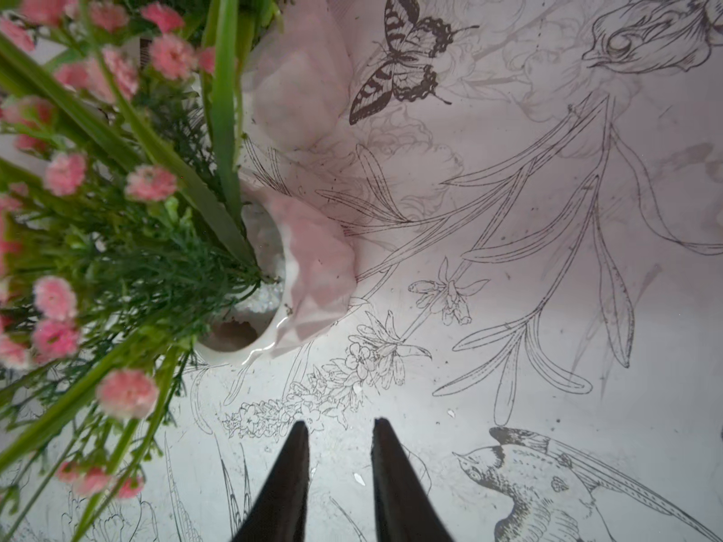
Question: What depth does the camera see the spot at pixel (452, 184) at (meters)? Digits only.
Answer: 0.195

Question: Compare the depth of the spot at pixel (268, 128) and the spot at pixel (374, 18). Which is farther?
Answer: spot at pixel (374, 18)

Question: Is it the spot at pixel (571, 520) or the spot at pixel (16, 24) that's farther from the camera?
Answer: spot at pixel (571, 520)

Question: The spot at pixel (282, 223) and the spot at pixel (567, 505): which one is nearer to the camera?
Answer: spot at pixel (282, 223)

